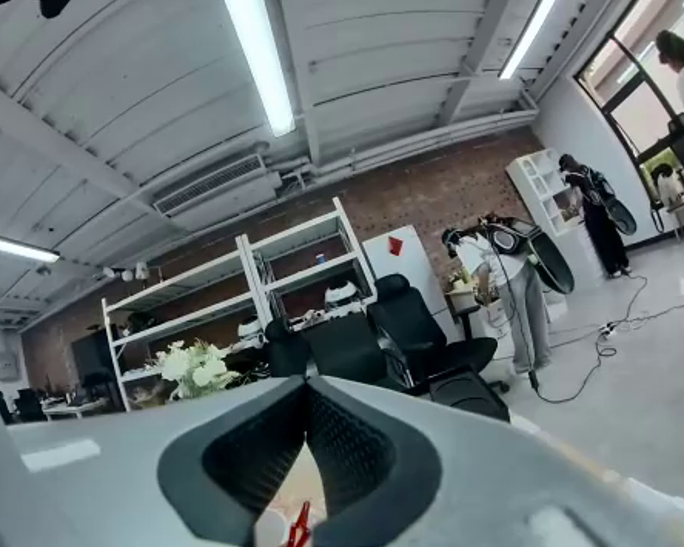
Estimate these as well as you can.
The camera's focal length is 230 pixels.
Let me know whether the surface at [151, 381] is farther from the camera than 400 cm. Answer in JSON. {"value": false}
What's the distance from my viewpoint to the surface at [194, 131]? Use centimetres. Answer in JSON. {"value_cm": 157.3}
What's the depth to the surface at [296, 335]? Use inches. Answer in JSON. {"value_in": 59.6}
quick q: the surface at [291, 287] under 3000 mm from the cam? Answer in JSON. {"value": true}
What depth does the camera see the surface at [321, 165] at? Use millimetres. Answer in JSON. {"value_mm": 2657}
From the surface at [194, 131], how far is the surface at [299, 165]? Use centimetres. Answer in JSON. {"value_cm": 114.2}
